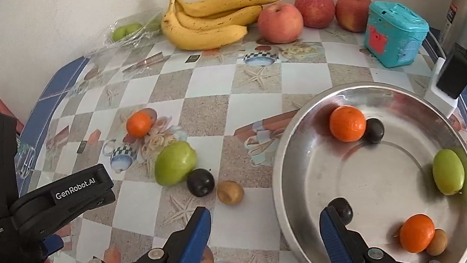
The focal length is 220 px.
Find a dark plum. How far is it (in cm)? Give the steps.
Position in the image: (200, 182)
Edges: (193, 170), (207, 194)
Size in pixels = √((207 - 193)² + (194 - 170)²) = 28 px
True size ≈ 2.8 cm
Distance from the camera = focal length · true size / size in pixels = 220 · 2.8 / 28 = 22.0 cm
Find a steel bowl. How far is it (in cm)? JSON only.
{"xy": [371, 188], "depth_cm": 20.5}
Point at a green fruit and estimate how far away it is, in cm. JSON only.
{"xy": [448, 171], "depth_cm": 16.9}
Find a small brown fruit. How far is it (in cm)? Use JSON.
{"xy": [437, 242], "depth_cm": 14.9}
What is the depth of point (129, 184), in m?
0.236
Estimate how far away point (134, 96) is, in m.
0.307
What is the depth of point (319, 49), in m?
0.309
